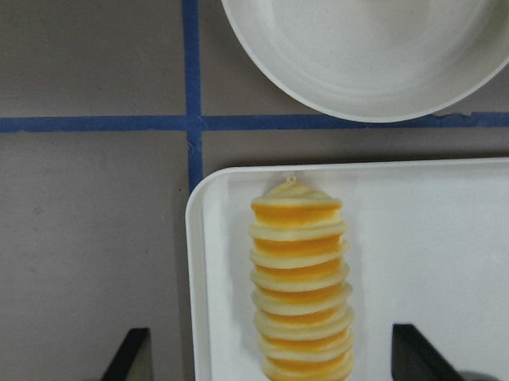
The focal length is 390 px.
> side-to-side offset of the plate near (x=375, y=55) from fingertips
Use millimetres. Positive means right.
+74
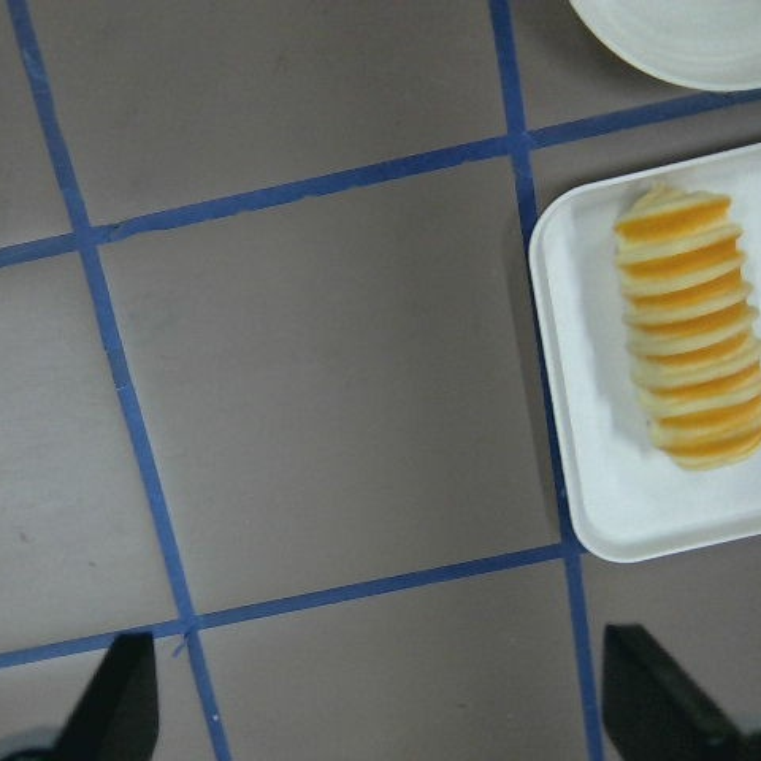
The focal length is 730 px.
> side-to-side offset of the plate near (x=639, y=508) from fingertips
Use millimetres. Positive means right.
+178
